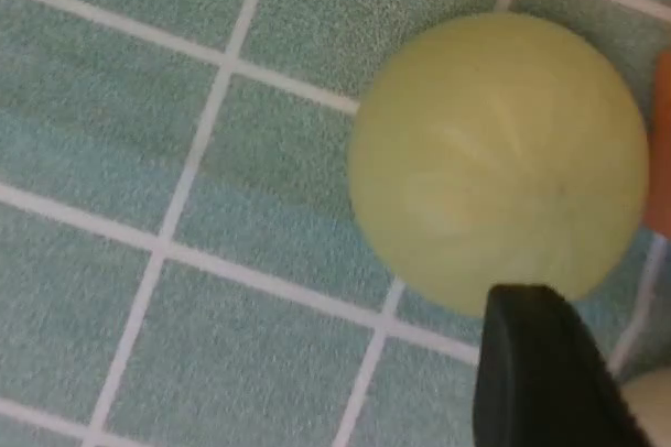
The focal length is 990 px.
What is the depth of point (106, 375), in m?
0.199
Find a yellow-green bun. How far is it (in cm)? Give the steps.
Pixel: (497, 149)
Opposite edges: (351, 188), (644, 134)
Size in the image = √((644 - 351)² + (188 - 134)²) = 298 px
Real size ≈ 5.3 cm
Distance = focal length · real size / size in the image = 990 · 5.3 / 298 = 17.6 cm
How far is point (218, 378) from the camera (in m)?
0.200
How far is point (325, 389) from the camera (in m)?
0.202
